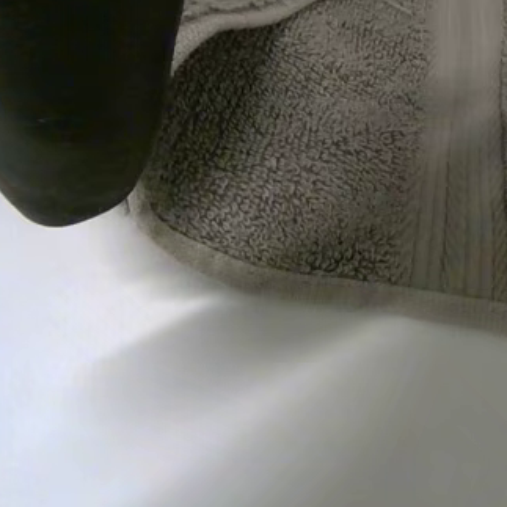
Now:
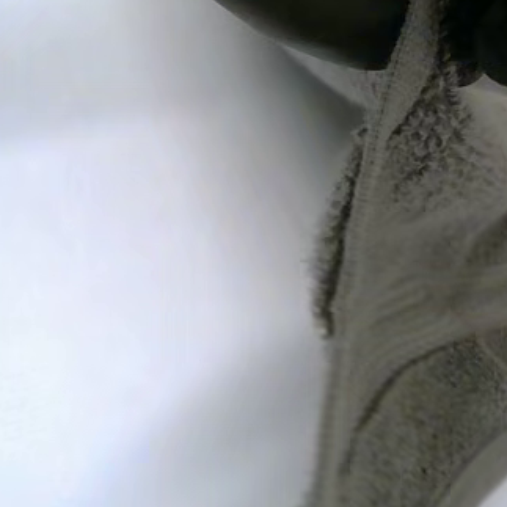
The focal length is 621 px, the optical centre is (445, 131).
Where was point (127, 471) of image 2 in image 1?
[283, 459]
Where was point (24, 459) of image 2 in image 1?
[119, 458]
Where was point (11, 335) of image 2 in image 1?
[66, 284]
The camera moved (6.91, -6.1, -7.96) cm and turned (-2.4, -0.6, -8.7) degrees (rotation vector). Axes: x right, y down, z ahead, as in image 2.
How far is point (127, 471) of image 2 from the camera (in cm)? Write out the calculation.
Same point in image 1: (283, 459)
Lens distortion: too large to triangulate
Depth ≈ 22.0 cm
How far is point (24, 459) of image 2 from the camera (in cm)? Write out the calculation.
Same point in image 1: (119, 458)
Lens distortion: too large to triangulate
Depth ≈ 21.1 cm
